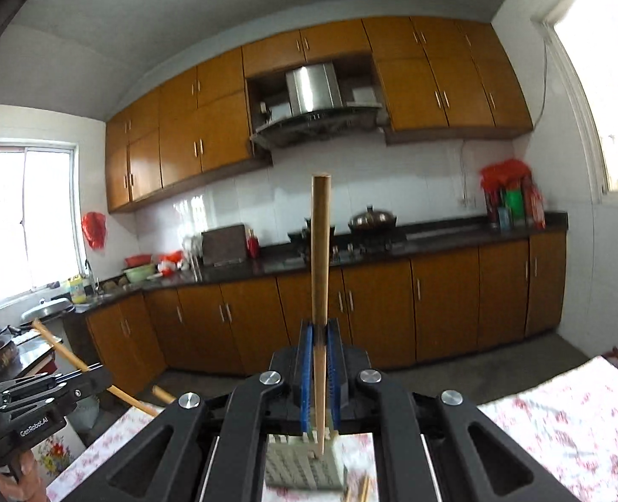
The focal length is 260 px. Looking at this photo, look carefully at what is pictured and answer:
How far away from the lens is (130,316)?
5.228 ft

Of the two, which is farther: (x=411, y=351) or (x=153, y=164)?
(x=153, y=164)

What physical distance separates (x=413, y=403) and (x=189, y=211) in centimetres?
249.4

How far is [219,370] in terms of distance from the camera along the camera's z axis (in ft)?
5.655

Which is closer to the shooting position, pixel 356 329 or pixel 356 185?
pixel 356 329

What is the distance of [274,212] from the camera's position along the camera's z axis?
2.077m

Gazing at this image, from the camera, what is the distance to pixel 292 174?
6.587 ft

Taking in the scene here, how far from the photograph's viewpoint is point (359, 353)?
0.093m

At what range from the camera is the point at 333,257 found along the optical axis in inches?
60.27

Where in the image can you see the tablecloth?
(554,426)

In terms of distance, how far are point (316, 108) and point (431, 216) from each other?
1149 millimetres

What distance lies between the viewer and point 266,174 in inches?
80.67

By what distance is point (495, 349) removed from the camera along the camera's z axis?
4.421 ft

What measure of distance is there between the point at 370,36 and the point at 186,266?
239.8 cm

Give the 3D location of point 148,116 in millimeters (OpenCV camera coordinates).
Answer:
(-1418, -1195, 1772)

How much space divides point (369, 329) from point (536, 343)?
4.076ft

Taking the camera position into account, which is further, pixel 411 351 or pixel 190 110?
pixel 190 110

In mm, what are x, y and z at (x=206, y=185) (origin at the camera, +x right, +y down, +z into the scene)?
(-915, -588, 2173)
